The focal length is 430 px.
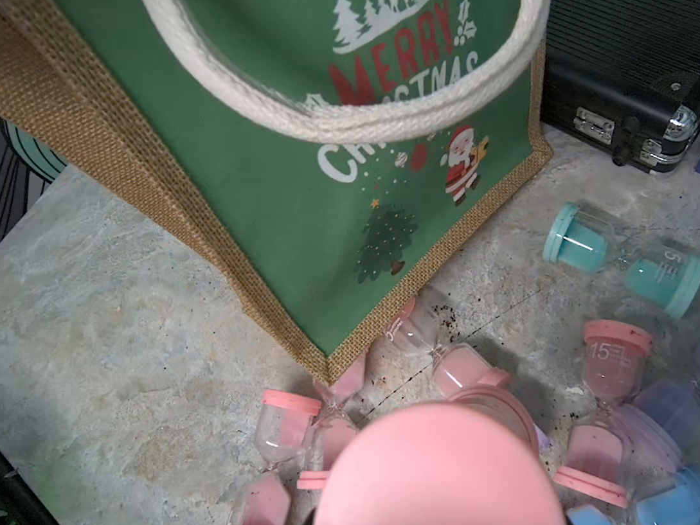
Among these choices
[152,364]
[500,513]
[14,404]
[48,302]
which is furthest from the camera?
[48,302]

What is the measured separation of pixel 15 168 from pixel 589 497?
2.167 feet

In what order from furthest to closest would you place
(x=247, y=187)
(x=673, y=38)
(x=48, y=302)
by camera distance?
(x=48, y=302)
(x=673, y=38)
(x=247, y=187)

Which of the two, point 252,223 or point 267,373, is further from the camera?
point 267,373

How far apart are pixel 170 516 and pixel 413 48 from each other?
355mm

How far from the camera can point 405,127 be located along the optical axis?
0.531ft

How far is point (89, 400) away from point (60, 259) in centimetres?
15.7

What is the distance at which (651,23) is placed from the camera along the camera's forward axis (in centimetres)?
29.8

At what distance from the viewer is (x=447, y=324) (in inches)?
13.09

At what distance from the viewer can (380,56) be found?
0.694ft

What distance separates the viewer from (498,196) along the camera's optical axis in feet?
1.107

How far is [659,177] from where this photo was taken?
312 millimetres

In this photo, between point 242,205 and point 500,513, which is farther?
point 242,205

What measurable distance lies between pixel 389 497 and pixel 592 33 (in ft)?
1.185

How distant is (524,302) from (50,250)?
48.7 centimetres

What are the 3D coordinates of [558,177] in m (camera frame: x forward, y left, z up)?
(0.343, -0.177, 0.067)

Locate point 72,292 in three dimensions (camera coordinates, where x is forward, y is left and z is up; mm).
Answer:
(489, 264, -30)

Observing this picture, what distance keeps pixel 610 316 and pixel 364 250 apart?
185 mm

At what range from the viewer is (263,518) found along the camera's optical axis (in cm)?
30.4

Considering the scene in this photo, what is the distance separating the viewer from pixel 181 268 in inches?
17.70

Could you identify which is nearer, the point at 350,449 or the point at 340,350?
the point at 350,449

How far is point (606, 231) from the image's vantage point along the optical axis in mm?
311

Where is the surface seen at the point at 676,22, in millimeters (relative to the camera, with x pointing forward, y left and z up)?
(290, -243, 167)
